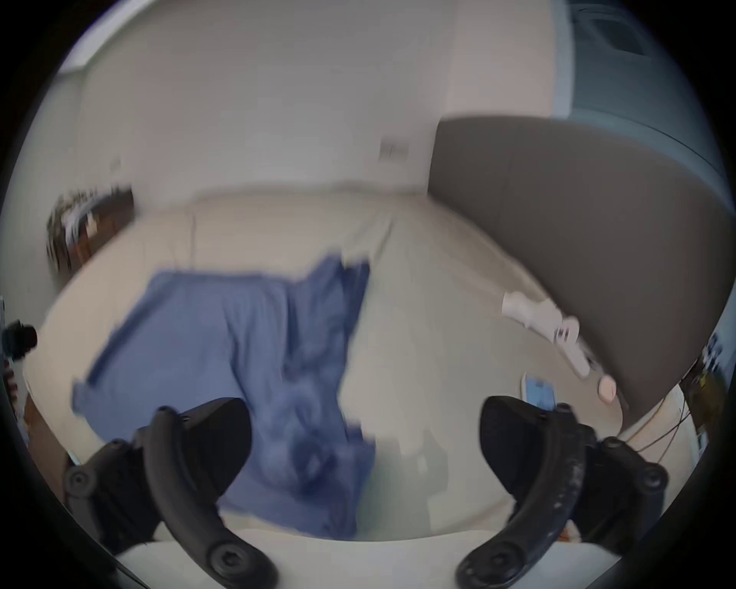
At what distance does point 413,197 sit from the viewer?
1307mm

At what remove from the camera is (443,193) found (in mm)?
1118

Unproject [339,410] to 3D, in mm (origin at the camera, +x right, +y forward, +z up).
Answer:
(-38, 259, -152)

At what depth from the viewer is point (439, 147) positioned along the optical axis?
3.574 feet

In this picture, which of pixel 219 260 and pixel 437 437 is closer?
pixel 437 437

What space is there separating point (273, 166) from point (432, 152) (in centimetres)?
100.6

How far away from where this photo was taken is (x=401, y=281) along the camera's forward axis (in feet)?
1.70

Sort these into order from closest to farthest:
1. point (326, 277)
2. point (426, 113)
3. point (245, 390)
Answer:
point (245, 390)
point (326, 277)
point (426, 113)

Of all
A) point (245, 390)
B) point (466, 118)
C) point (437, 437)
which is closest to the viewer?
point (437, 437)

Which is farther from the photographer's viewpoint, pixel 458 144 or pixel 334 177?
pixel 334 177

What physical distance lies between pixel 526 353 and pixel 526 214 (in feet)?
1.54

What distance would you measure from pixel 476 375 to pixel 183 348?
0.51m

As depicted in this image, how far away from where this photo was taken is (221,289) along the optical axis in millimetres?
427

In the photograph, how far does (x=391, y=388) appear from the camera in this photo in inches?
11.71

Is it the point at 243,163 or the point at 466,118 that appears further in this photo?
the point at 243,163

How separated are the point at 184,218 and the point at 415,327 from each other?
48.51 inches

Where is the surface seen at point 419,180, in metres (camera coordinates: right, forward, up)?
(0.332, 1.272, 0.748)

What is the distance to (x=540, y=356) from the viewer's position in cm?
34.7

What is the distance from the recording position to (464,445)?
0.743 ft

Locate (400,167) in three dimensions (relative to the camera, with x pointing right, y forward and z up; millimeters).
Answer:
(200, 1214, 805)

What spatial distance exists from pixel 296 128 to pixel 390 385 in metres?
1.39

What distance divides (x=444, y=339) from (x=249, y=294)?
40.7 centimetres

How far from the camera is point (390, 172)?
4.038 ft
